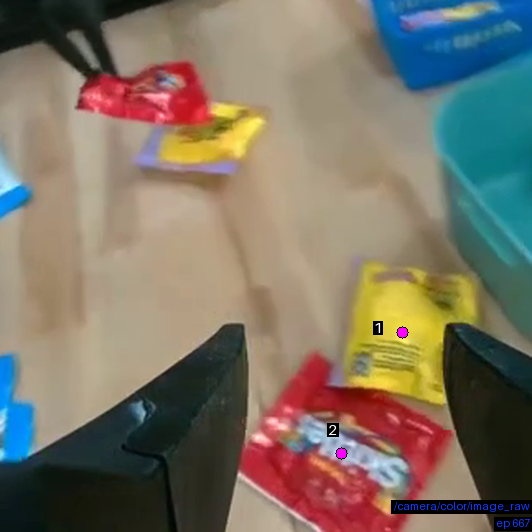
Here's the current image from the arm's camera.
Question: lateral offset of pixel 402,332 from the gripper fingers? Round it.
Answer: 4 centimetres to the right

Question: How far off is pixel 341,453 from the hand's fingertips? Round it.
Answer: approx. 16 centimetres

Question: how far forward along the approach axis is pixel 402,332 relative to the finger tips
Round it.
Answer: approx. 15 centimetres

